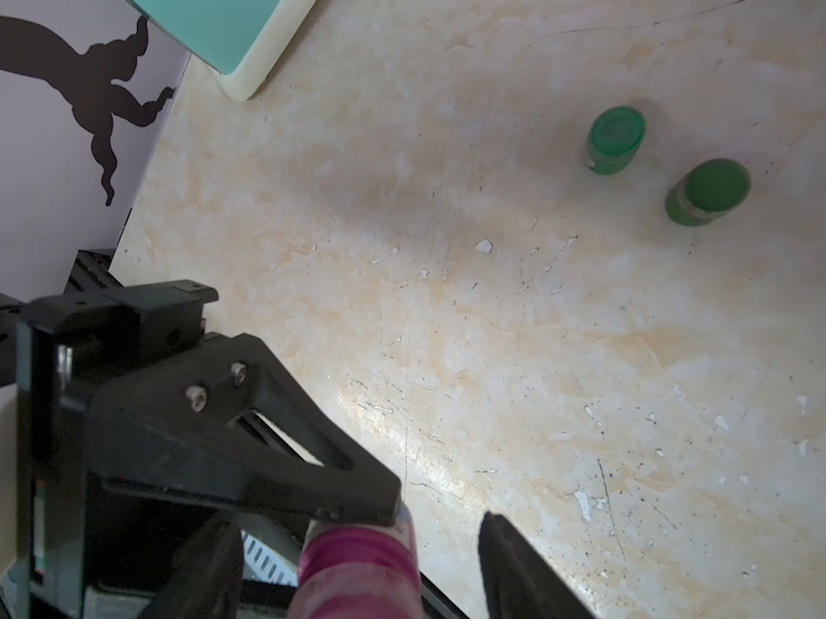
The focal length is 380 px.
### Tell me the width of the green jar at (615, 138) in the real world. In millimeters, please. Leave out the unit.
33

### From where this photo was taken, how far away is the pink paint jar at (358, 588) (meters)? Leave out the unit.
0.086

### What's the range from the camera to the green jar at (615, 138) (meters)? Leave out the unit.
0.260

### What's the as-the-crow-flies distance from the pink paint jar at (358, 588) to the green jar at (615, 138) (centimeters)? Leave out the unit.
30.4

